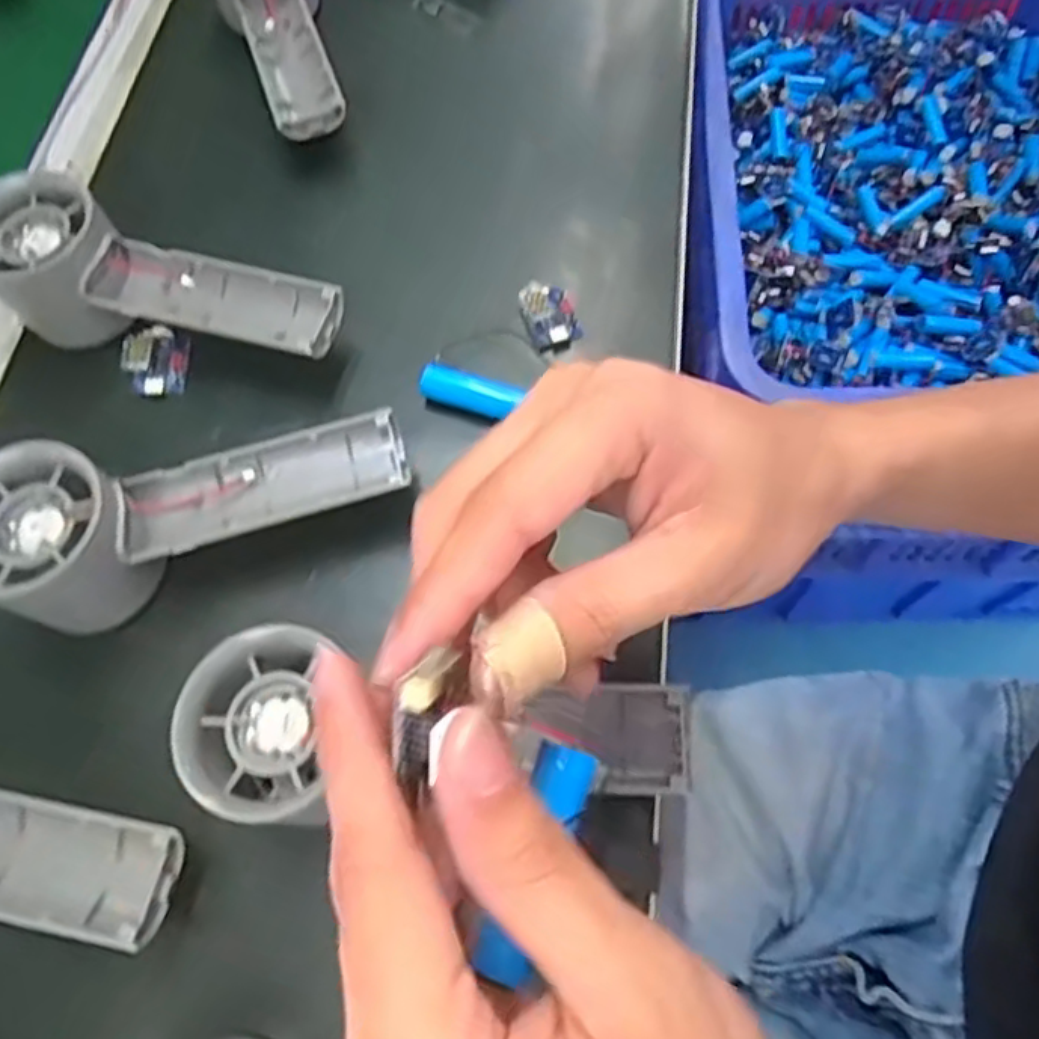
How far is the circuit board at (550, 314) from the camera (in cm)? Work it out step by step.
Edge pixels: (533, 281), (560, 354)
Actual size ≈ 3.5 cm
Size in pixels = √((560 − 533)² + (354 − 281)²) = 78 px
Focal length ≈ 840 px
Depth = focal length × actual size / size in pixels = 840 × 3.5 / 78 = 37.7 cm
